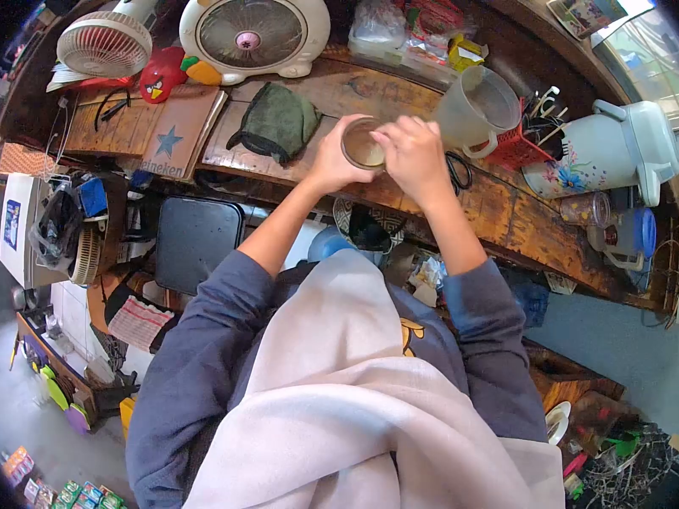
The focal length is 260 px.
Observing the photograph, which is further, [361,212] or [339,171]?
[361,212]

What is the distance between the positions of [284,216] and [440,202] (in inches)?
8.00

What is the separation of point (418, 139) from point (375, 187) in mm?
214

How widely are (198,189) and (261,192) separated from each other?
0.889ft

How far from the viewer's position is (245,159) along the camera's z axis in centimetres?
45.1

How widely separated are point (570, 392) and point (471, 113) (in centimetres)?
94.4

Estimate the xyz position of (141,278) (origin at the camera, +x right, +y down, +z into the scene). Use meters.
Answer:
(-0.861, 0.098, 0.893)

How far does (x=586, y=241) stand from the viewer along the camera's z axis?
1.687 ft

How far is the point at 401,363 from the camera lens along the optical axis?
17.7 cm

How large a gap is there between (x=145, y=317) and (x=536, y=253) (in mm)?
1134

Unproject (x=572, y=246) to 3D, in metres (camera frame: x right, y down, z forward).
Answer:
(0.651, -0.030, 0.511)

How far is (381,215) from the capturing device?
73.8 cm

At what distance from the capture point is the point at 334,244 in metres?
1.122

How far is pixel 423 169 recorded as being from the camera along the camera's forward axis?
0.877ft

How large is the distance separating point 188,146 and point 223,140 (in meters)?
0.072

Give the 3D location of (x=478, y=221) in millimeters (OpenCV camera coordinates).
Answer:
(294, -72, 494)

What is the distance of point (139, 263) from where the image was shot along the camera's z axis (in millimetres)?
841

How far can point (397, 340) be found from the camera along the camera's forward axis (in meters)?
0.238

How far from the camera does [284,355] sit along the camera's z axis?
0.201 m
